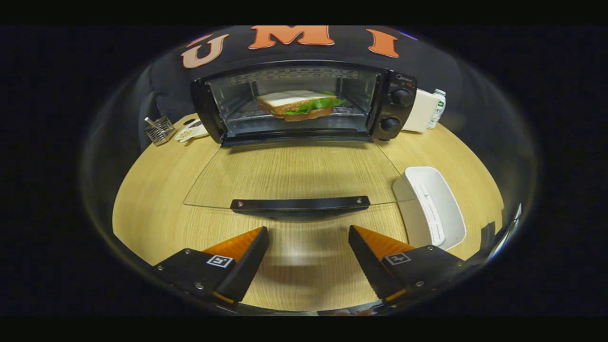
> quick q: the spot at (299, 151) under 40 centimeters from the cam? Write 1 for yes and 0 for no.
1
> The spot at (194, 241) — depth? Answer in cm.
17.5 centimeters.
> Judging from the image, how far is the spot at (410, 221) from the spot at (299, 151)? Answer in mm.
226 millimeters.
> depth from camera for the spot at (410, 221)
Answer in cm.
16.4 centimeters.
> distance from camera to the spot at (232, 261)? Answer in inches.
3.0 inches.
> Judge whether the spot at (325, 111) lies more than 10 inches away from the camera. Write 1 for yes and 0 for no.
0
